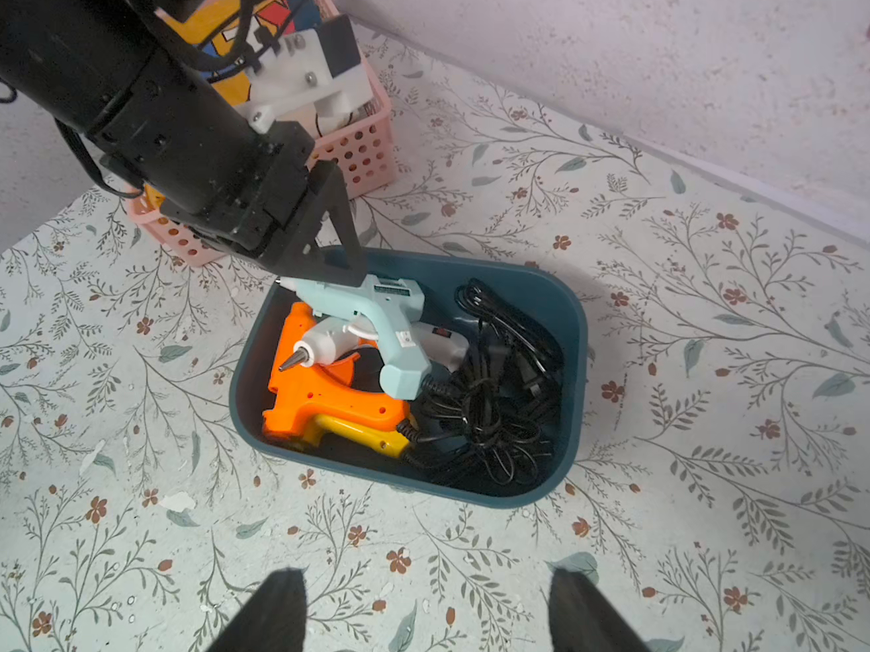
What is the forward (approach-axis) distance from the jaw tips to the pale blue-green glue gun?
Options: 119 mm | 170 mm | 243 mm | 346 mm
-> 243 mm
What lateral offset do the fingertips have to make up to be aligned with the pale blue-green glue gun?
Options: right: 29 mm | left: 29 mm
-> left: 29 mm
